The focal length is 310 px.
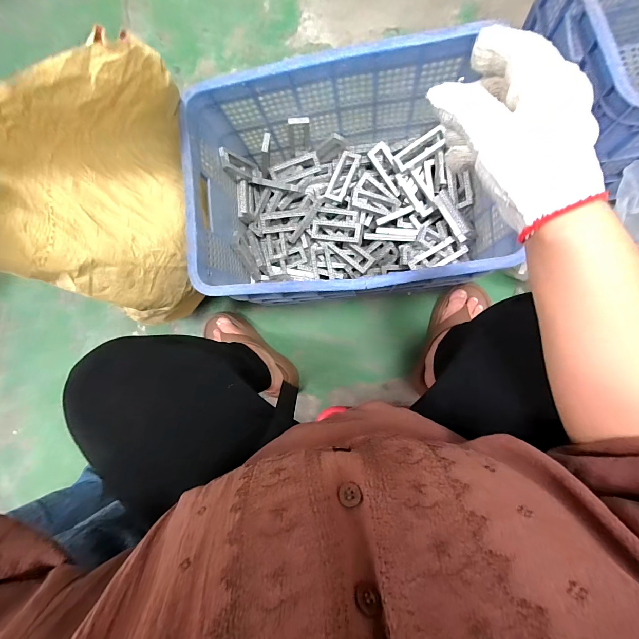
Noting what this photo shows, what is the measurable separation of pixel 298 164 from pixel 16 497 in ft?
4.015

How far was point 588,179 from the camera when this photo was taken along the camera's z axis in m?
0.190

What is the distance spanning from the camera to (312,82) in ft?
1.666

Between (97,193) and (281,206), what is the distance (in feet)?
1.202

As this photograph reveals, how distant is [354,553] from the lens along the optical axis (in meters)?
0.158

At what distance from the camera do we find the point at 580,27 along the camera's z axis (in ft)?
1.401

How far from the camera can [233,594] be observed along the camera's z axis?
0.467ft

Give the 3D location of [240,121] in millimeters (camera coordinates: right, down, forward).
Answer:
(-149, -374, 581)

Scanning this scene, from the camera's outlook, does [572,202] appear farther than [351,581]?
Yes

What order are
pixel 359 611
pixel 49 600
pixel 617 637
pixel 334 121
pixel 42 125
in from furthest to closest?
pixel 334 121 → pixel 42 125 → pixel 49 600 → pixel 359 611 → pixel 617 637

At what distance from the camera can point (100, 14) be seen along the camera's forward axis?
87.6 cm

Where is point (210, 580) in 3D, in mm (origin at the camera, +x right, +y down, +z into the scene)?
(-53, 127, 149)

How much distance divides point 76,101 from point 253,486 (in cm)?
42.2

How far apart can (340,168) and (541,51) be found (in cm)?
51.4

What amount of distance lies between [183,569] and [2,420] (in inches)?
44.72

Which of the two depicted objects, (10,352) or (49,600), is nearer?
(49,600)

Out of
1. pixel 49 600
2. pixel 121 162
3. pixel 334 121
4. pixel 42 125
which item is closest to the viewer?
pixel 49 600

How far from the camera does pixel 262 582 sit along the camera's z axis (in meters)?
0.145

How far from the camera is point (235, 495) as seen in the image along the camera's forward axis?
7.67 inches

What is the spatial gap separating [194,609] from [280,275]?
0.587 m

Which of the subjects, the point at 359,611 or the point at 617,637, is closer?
the point at 617,637

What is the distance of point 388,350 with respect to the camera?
2.331 feet

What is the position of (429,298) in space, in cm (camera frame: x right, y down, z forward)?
(25.1, -4.7, 69.9)
